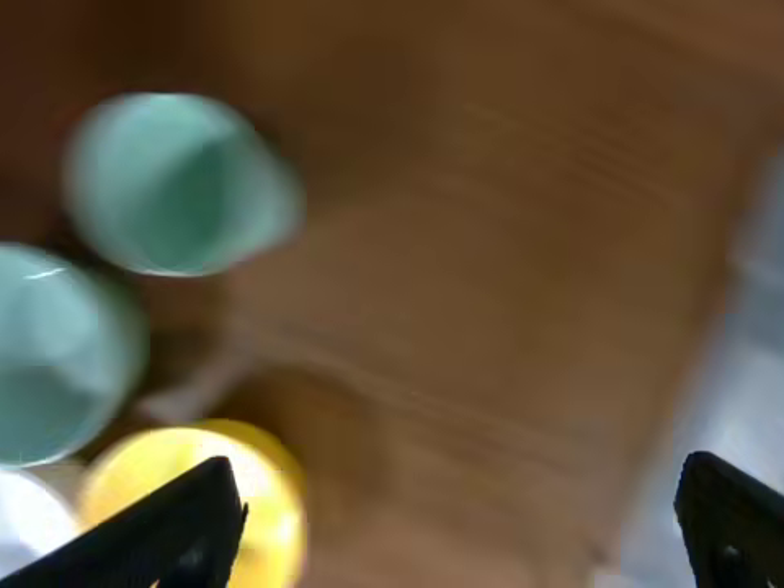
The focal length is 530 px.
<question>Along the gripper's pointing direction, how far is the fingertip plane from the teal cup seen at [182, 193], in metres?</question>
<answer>0.233</answer>
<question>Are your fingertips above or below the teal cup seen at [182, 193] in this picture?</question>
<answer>below</answer>
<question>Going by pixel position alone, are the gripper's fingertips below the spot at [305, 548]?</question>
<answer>no</answer>
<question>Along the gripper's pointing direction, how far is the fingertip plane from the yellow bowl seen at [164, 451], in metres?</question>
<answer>0.176</answer>
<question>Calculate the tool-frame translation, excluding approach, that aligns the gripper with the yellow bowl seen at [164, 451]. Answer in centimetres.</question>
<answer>left by 18.4, then down by 15.5</answer>
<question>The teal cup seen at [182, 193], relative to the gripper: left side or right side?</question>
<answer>left</answer>
